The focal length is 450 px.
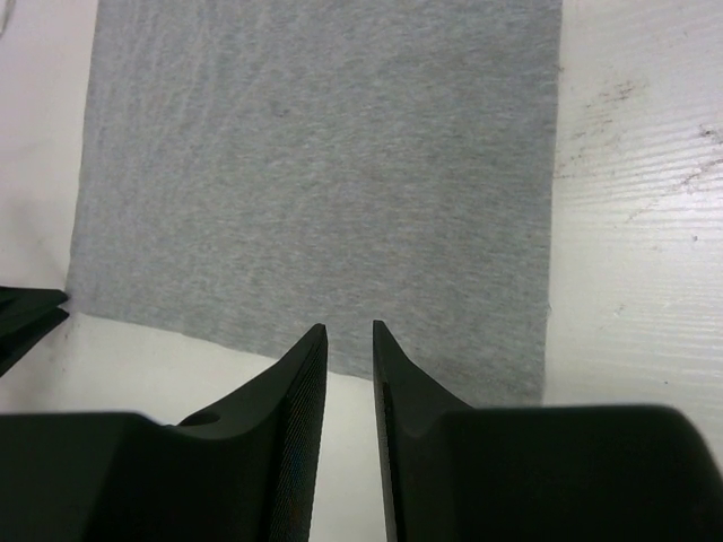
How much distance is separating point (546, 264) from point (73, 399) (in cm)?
43.6

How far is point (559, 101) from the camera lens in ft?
0.655

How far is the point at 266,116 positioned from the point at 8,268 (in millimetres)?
424

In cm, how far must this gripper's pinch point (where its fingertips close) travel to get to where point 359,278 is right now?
10.3

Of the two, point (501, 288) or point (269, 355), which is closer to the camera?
point (501, 288)

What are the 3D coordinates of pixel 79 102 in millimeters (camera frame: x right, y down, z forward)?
(-285, -174, 441)

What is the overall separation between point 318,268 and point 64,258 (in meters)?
0.321

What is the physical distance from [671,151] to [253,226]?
0.761ft

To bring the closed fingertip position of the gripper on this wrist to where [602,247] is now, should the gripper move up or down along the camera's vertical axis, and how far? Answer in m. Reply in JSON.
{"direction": "up", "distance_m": 0.031}

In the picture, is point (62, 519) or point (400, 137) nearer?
point (62, 519)

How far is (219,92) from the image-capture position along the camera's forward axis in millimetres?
323

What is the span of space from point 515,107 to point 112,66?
1.260 ft

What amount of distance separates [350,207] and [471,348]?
4.10 inches

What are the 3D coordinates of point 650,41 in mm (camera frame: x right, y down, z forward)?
(119, -97, 182)

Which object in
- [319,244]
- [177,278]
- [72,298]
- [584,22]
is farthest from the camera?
[72,298]

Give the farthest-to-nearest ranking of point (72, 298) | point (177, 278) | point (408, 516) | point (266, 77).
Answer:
point (72, 298), point (177, 278), point (266, 77), point (408, 516)

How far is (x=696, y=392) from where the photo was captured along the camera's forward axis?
16.8cm

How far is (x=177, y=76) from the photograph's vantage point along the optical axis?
1.154 feet

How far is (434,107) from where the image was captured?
0.761ft

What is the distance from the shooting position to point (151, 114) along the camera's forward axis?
36.9 centimetres

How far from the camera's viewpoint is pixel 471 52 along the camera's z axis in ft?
0.730

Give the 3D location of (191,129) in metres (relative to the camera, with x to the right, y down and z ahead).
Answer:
(-0.132, -0.111, 0.338)

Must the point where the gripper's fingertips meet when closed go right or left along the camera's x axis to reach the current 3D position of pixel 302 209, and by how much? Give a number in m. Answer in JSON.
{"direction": "left", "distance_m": 0.033}

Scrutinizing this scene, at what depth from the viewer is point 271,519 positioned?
6.7 cm

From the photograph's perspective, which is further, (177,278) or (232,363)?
(177,278)

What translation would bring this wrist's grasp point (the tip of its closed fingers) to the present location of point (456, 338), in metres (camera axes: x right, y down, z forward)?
(0.051, 0.012, 0.070)

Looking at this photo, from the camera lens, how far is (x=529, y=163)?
0.205 meters
